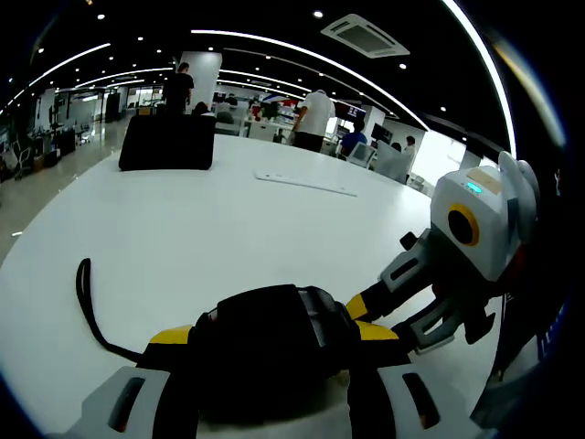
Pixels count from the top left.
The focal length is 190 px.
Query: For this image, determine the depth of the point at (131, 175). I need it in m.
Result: roughly 0.302 m
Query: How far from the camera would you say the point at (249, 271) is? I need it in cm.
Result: roughly 19.6 cm
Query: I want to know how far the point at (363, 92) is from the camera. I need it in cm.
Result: roughly 465.2 cm
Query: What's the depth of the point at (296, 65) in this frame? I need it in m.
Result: roughly 4.256 m
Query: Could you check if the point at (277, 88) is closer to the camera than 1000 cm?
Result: yes
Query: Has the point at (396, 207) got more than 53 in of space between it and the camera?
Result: no
